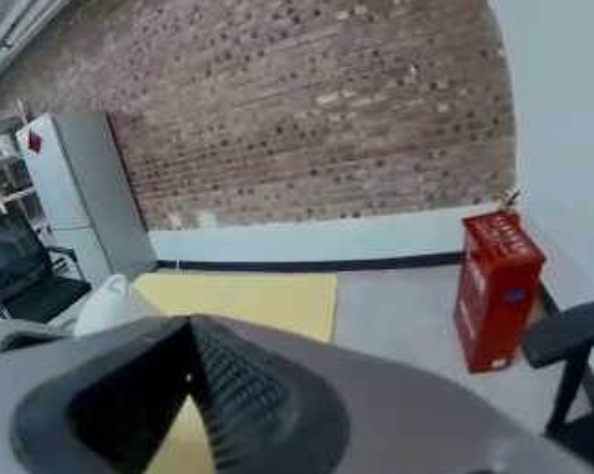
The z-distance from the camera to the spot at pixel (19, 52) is 54.2 inches.
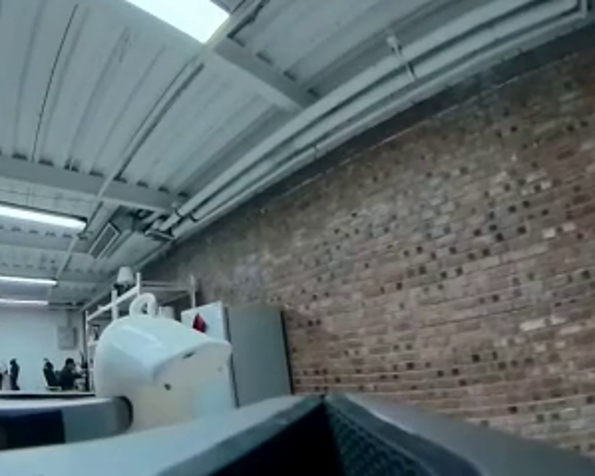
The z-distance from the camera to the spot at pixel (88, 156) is 88.6 inches.
